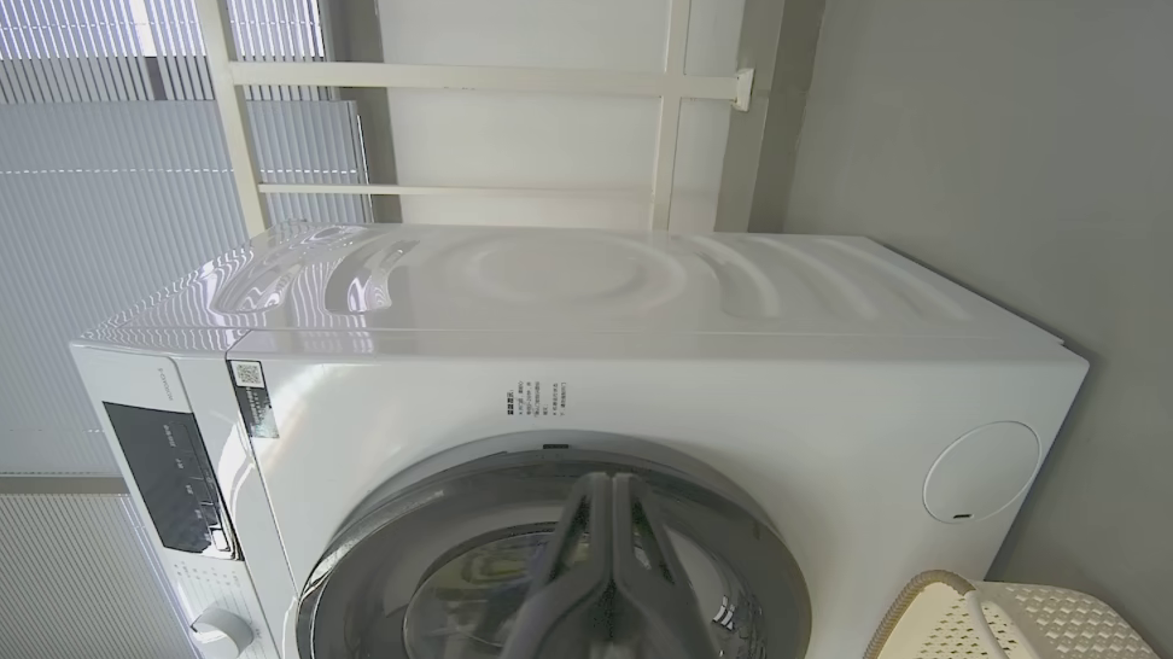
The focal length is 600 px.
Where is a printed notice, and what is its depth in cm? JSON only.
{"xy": [537, 397], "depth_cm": 44.7}
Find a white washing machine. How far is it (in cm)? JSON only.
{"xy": [366, 391], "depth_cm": 43.6}
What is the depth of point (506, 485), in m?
0.44
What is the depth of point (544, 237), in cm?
70.0
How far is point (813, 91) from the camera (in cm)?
103.3
